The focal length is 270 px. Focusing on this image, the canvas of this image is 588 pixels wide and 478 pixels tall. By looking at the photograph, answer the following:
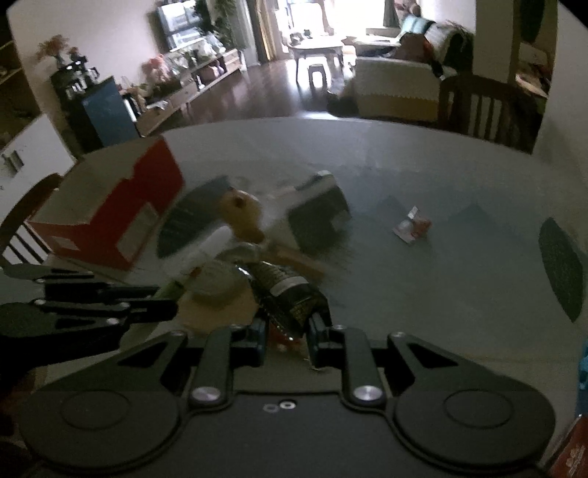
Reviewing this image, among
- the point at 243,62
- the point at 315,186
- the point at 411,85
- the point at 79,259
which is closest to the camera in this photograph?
the point at 315,186

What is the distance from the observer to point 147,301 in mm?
181

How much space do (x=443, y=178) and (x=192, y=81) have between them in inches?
133.49

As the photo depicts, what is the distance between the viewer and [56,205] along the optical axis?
16.58 inches

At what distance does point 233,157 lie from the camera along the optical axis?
0.508m

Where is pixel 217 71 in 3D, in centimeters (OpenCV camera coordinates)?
(-98.9, -249.8, 308.6)

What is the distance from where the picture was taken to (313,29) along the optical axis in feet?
10.921

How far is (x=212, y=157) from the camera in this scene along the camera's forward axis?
524 mm

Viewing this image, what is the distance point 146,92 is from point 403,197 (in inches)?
119.25

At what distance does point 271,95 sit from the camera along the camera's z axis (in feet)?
9.072

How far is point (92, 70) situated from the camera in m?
1.483

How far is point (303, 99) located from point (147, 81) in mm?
1829

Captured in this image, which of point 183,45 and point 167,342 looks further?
point 183,45

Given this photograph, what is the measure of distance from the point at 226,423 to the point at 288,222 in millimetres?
262

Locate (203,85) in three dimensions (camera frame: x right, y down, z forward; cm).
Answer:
(-111.5, -216.0, 294.8)

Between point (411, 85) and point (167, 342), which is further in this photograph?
point (411, 85)

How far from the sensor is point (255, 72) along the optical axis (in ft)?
11.763

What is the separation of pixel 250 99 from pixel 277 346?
3126 millimetres

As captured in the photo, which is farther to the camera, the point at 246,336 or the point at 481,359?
the point at 481,359

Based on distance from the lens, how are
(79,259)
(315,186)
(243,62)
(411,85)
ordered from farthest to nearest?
(243,62), (411,85), (79,259), (315,186)

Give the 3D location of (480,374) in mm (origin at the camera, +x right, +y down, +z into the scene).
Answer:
(54, 34, 58)

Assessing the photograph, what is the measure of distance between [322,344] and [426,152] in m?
0.463

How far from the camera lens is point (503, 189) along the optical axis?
350mm
